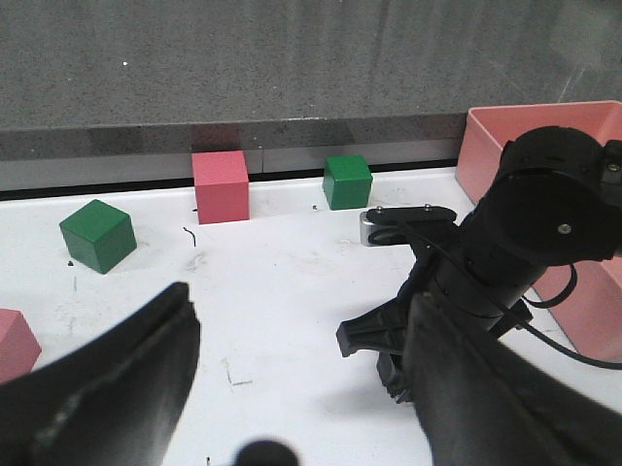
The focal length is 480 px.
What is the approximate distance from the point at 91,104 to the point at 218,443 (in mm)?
397

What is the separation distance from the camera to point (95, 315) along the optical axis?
1.499 ft

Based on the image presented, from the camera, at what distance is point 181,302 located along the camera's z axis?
3.92 inches

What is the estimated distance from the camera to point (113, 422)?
74 mm

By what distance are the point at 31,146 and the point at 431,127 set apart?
47.4cm

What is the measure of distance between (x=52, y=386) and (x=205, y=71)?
61.6 cm

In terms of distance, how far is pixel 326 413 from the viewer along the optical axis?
1.326 feet

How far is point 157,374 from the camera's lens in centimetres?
8.8

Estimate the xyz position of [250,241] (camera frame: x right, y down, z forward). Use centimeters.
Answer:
(-7.0, 3.4, 54.4)

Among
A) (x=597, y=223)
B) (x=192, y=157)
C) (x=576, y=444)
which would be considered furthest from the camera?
(x=192, y=157)

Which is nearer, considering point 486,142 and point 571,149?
point 571,149

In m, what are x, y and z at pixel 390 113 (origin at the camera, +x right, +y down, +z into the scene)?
(0.099, -0.123, 0.599)

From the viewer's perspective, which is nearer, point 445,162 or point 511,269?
point 511,269

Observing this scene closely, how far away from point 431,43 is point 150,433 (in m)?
0.784

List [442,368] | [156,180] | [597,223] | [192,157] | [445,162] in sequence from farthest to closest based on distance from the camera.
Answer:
[445,162] > [156,180] > [192,157] > [597,223] > [442,368]

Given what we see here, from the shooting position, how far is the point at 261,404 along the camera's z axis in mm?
405

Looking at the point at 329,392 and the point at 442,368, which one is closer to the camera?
the point at 442,368

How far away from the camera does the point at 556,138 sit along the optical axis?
24.7 centimetres

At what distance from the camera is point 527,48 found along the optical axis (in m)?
0.793

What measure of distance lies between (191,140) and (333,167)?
171 mm

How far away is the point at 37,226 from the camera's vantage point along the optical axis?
53.5 cm

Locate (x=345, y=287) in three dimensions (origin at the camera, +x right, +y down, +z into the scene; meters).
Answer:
(0.036, 0.081, 0.506)

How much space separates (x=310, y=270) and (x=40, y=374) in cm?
45.3
